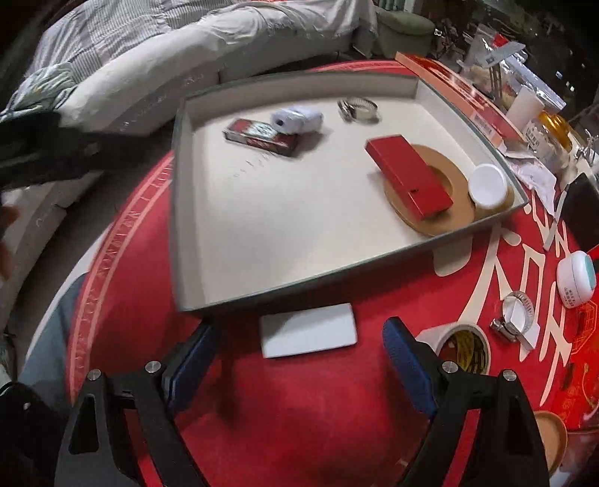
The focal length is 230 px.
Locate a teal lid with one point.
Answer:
(574, 273)

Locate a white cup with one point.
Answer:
[526,106]

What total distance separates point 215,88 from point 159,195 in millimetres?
119

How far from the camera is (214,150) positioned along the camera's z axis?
0.571ft

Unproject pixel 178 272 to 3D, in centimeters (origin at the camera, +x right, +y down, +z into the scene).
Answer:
(-6.1, 0.8, 10.3)

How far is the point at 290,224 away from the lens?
14.6 cm

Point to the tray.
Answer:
[180,209]

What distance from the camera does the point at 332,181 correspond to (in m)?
0.16

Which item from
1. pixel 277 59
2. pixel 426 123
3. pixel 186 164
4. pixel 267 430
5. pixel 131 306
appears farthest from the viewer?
pixel 277 59

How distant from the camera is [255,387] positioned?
11.3 cm

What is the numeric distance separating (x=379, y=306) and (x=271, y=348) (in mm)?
68

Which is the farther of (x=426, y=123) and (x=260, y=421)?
(x=426, y=123)

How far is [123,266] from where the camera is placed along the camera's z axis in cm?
13.7

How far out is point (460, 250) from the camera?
148 millimetres

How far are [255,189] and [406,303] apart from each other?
0.13m

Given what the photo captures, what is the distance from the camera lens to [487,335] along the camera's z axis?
12.3 centimetres

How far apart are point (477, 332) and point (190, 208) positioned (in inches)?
7.77

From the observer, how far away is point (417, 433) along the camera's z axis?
3.90 inches

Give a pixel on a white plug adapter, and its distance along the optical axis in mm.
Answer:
(297, 119), 153 mm

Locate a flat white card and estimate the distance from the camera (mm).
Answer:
[309,329], 117 mm

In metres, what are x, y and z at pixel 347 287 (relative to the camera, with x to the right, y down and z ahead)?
(0.027, 0.018, 0.136)

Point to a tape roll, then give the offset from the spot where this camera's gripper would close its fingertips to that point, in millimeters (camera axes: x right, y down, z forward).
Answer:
(464, 349), offset (101, 22, -19)

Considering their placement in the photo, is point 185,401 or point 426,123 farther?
point 426,123
